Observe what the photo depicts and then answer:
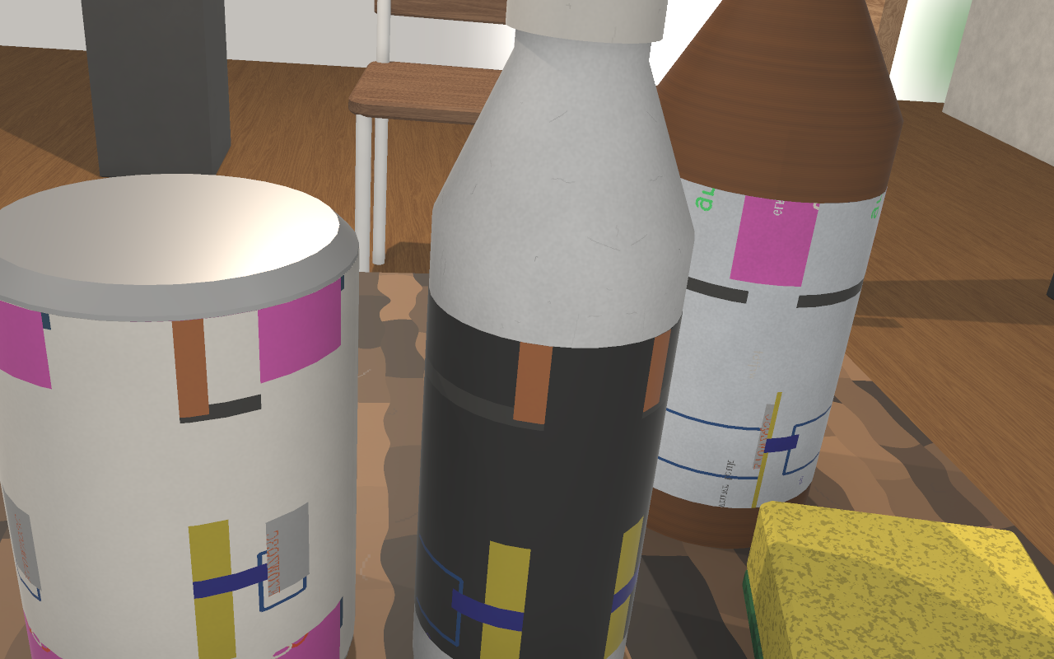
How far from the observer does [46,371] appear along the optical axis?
16.3cm

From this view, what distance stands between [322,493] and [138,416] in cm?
4.4

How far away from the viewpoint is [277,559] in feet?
0.628

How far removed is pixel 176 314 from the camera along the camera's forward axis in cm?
15.9

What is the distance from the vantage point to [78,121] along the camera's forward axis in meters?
3.115

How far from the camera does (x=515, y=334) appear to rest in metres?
0.178

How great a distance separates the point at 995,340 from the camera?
2108 mm

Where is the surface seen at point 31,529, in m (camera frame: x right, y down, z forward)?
(-0.096, 0.039, 0.183)

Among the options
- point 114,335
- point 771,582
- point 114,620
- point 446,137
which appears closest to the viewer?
point 114,335

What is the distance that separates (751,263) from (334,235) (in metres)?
0.114

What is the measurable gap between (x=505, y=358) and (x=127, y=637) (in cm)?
9.3

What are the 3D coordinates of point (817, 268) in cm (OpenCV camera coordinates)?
(7.7, -1.6, 25.0)

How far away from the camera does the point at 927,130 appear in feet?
13.808

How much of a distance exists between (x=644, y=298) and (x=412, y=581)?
125 mm

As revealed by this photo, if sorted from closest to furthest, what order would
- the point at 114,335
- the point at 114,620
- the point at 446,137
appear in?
the point at 114,335
the point at 114,620
the point at 446,137

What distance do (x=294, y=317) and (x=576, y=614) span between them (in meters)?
0.091

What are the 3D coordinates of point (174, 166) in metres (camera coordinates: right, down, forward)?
(-0.980, -0.452, 2.623)

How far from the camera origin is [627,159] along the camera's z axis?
172 millimetres

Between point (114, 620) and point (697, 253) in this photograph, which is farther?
point (697, 253)

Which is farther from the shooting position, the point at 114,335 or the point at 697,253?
the point at 697,253

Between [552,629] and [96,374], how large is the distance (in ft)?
0.356

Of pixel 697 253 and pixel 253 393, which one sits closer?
pixel 253 393

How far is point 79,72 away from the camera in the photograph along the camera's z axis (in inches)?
149.44
